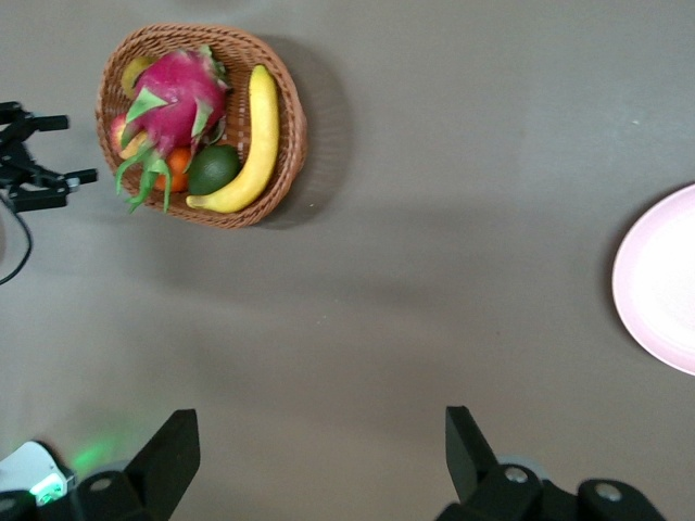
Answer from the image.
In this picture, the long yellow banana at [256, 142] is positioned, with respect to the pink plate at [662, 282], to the left.
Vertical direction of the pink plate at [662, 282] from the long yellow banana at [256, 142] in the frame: down
